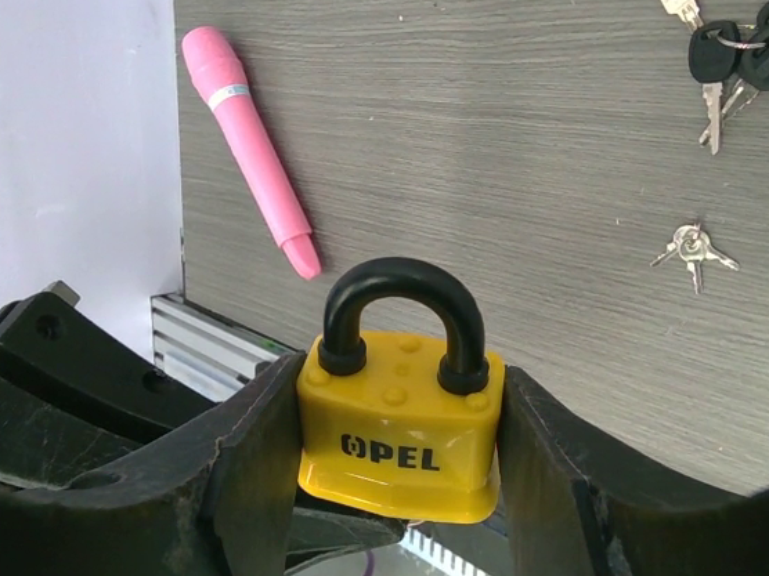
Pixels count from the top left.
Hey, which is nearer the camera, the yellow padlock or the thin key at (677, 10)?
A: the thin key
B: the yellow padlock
B
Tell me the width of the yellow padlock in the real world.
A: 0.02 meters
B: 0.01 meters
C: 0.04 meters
C
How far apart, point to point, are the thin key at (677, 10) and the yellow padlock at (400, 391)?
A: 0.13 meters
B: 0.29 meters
B
